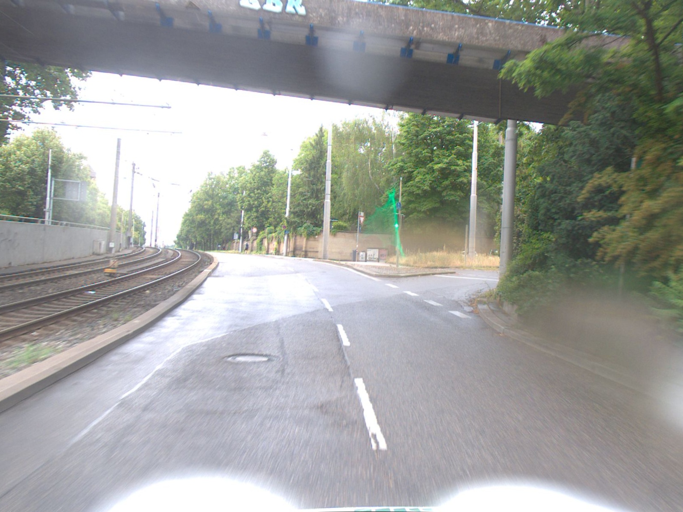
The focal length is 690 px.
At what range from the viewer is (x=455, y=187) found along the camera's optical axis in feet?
196

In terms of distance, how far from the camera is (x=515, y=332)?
13.0 m

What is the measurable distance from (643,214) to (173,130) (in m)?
18.7

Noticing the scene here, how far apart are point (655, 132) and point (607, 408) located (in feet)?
15.8

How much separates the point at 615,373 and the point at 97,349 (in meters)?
6.78

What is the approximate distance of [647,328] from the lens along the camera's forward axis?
342 inches

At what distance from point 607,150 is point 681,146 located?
2351 millimetres

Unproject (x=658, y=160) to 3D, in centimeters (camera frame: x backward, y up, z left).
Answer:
(-941, 127, -442)

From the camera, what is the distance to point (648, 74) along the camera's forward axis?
1007cm

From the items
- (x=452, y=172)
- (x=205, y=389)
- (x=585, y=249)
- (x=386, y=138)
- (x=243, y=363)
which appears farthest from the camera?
(x=386, y=138)

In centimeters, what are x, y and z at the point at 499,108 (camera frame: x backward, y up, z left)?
(-1713, 354, -397)

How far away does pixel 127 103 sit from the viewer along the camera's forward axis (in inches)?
940

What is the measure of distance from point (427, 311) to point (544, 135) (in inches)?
353

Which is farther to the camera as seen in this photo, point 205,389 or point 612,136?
point 612,136

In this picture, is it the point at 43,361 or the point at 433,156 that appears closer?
the point at 43,361

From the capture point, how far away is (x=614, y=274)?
12.2 metres

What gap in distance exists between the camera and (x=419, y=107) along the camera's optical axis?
702 inches

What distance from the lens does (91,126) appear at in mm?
23929

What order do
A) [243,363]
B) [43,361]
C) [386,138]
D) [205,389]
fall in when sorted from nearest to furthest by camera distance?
[205,389], [43,361], [243,363], [386,138]

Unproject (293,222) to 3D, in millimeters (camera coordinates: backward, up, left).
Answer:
(-70667, 3272, 4880)

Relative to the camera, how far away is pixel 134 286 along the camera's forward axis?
23.8 m

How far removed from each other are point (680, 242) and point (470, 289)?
16.0m

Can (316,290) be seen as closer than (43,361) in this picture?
No
